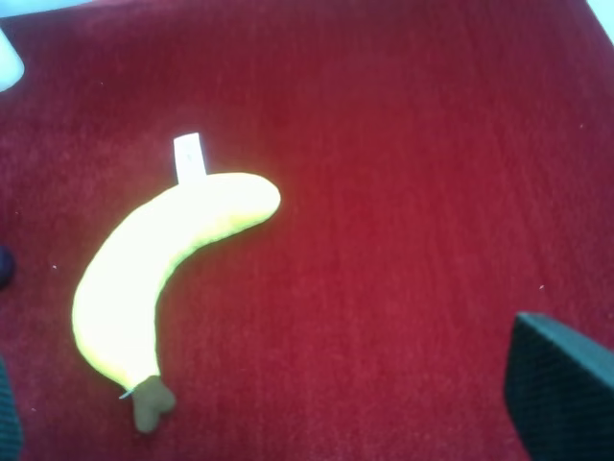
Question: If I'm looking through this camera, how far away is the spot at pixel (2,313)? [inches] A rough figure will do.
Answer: 16 in

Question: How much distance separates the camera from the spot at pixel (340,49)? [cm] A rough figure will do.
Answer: 53 cm

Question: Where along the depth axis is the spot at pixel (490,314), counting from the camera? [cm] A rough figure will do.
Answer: 39 cm

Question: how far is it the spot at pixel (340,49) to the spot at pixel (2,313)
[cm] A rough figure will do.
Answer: 35 cm

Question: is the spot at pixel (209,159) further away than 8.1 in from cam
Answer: yes

